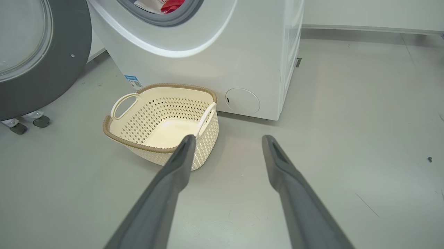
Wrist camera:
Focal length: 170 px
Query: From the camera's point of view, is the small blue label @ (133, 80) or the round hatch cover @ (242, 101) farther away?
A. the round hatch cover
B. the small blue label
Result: B. the small blue label
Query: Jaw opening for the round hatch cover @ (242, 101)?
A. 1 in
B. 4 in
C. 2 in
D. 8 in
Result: B. 4 in
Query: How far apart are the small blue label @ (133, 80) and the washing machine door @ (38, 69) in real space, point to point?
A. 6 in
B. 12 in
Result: B. 12 in
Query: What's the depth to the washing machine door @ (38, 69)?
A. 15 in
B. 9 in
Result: A. 15 in
